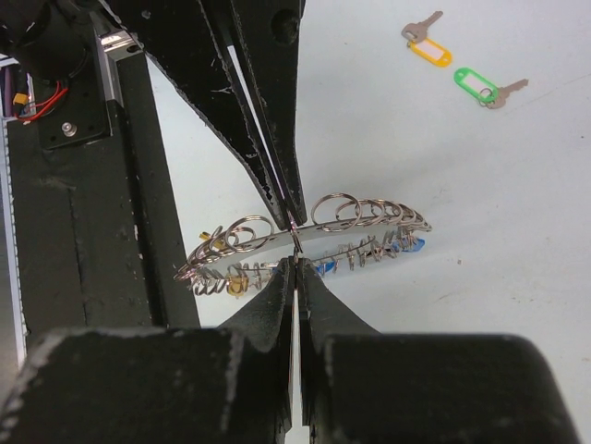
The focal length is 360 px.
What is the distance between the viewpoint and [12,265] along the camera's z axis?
351 mm

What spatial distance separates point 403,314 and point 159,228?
9.86 inches

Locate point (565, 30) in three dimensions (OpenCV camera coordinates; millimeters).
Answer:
(286, -209, 385)

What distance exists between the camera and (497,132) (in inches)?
14.30

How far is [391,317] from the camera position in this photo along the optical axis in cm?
32.8

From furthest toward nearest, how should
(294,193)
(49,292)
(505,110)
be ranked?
(505,110)
(49,292)
(294,193)

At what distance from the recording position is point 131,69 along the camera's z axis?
0.404 meters

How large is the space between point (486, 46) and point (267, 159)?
371 mm

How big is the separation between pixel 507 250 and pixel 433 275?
0.075 m

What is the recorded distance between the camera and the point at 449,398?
1.21 inches

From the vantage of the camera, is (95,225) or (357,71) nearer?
(95,225)

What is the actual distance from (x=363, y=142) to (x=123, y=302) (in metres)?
0.280

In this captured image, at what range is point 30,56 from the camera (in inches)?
13.30

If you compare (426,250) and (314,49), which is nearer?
(426,250)

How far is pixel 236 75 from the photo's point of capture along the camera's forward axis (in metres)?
0.110

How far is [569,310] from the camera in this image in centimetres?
32.3

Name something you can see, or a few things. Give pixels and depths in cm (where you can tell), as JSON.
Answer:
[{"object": "keyring", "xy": [356, 220]}, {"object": "orange-tagged key", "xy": [427, 46], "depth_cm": 38.6}]

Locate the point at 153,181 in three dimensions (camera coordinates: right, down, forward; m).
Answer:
(-0.152, -0.044, 0.374)
